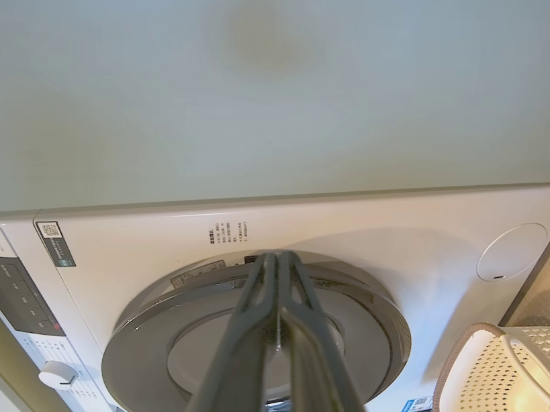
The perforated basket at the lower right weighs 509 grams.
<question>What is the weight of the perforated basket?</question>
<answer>509 grams</answer>
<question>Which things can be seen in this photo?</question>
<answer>A washing machine with a round door, a control panel and a knob, a perforated basket, a pale surface and a dark gripper.</answer>
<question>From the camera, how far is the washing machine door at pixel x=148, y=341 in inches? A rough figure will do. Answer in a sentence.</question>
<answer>The estimated depth of the washing machine door at pixel x=148, y=341 from the camera is 17 inches.</answer>
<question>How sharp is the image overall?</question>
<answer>It is somewhat soft, and the gripper in the foreground looks blurry.</answer>
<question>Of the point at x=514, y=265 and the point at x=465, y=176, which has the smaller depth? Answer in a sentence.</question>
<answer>Of the point at x=514, y=265 and the point at x=465, y=176, nearest the camera position is the point at x=465, y=176.</answer>
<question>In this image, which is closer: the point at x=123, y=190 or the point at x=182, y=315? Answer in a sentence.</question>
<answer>Measured from the camera, the closer of the point at x=123, y=190 and the point at x=182, y=315 is the point at x=123, y=190.</answer>
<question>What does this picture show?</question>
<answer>A dark gripper points toward the round door of a white front-loading washing machine, with a pale surface above it and a perforated basket at the lower right.</answer>
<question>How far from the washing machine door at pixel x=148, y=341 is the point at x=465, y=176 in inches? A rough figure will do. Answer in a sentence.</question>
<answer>distance from the point at x=465, y=176 to the washing machine door at pixel x=148, y=341 is roughly 18 inches</answer>
